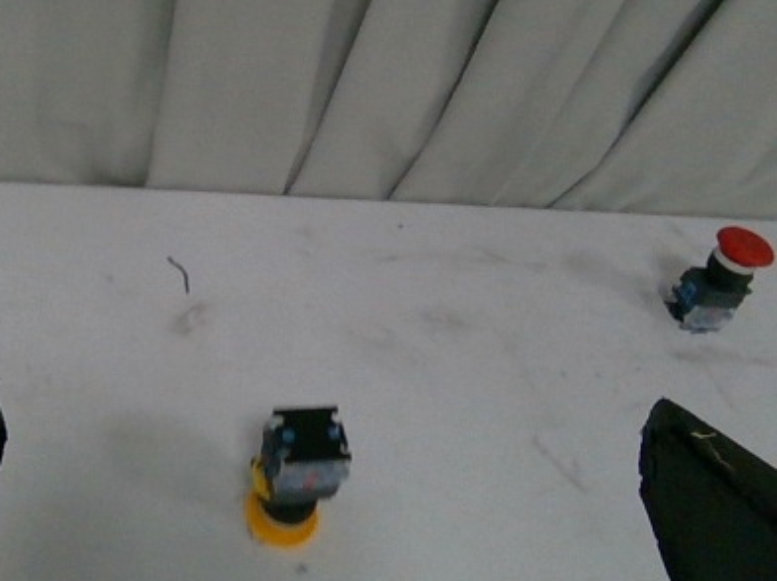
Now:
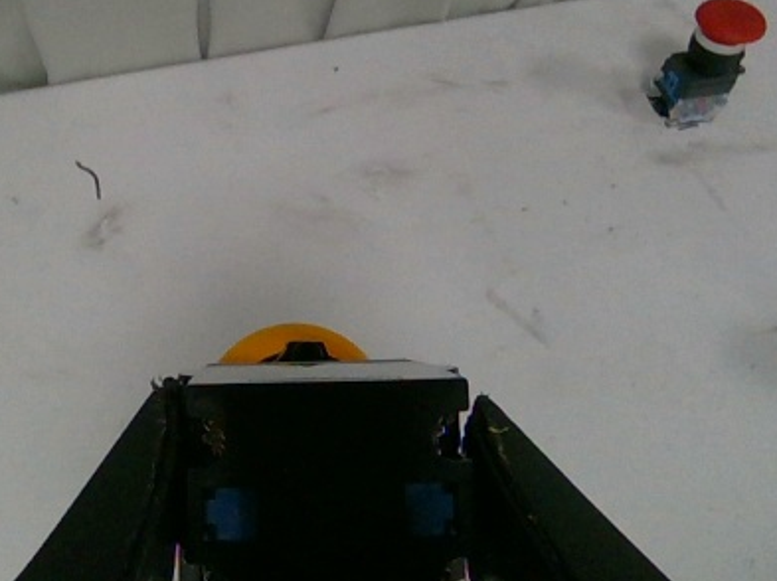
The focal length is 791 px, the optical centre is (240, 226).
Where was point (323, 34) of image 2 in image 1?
[389, 196]
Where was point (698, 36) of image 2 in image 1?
[717, 254]
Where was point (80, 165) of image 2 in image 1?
[171, 260]
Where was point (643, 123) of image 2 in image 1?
[661, 322]
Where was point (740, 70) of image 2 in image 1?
[747, 291]
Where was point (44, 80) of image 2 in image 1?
[142, 182]
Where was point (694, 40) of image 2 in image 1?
[713, 257]
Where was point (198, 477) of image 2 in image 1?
moved
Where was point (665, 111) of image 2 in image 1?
[679, 316]
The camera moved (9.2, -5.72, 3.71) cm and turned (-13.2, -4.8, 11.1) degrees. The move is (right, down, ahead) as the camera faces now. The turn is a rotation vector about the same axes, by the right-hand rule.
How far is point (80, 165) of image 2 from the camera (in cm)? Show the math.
Match in image 1: (171, 260)
Lens distortion: small
Corrected for the turn = (171, 260) rotated by (13.2, 4.8, -11.1) degrees = (227, 84)
Parallax in x = 227 - 80 = 147 px
Pixels from centre = 227 - 240 = -13 px
Depth = (focal length * move right - pixels from centre * move ahead) / parallax = (791 * 9.2 - (-13) * 3.71) / 147 = (7277.2 - (-48.23)) / 147 = 7325.43 / 147 = 49.8 cm
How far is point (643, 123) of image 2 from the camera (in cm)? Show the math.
Match in image 1: (661, 322)
Lens distortion: small
Corrected for the turn = (661, 322) rotated by (13.2, 4.8, -11.1) degrees = (749, 45)
Parallax in x = 749 - 643 = 106 px
Pixels from centre = 749 - 240 = 509 px
Depth = (focal length * move right - pixels from centre * move ahead) / parallax = (791 * 9.2 - 509 * 3.71) / 106 = (7277.2 - 1888.39) / 106 = 5388.81 / 106 = 50.8 cm
